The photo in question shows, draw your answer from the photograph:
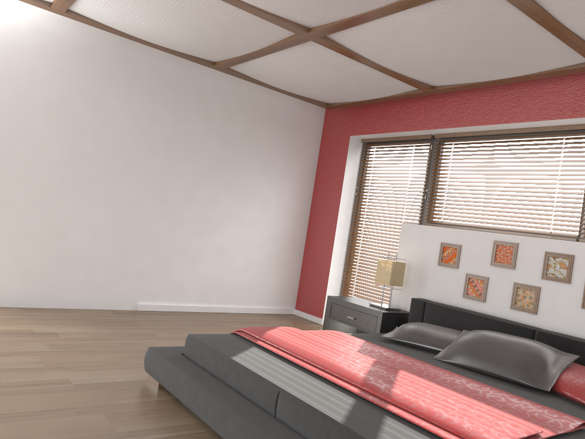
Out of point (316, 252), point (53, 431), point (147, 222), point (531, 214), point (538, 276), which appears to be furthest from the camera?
point (316, 252)

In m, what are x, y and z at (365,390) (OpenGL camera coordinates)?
(0.32, -0.75, -2.24)

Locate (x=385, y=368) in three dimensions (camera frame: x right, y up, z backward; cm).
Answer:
(48, -76, -258)

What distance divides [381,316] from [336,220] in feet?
5.34

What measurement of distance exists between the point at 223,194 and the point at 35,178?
70.1 inches

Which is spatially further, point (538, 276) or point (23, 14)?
point (23, 14)

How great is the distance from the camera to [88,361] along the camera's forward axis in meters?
3.10

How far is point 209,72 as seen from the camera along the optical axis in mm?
5073

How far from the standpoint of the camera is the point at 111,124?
14.9ft

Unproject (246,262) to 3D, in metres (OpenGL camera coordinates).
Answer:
(-0.50, -0.47, -5.51)

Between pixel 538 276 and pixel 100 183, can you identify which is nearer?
pixel 538 276

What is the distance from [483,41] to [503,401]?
213 cm

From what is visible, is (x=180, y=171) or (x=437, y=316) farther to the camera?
(x=180, y=171)

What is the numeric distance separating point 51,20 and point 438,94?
3.43 metres

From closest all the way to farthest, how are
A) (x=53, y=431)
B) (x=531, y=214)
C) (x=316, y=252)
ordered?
(x=53, y=431), (x=531, y=214), (x=316, y=252)

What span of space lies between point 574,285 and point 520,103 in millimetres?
1500

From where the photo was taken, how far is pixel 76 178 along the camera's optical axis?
173 inches

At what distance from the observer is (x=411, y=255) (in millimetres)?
4587

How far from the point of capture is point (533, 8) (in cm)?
273

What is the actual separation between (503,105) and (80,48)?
359cm

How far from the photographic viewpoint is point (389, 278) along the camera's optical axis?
14.3 feet

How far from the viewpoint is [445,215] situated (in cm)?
468

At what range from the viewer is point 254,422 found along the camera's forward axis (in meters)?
2.07
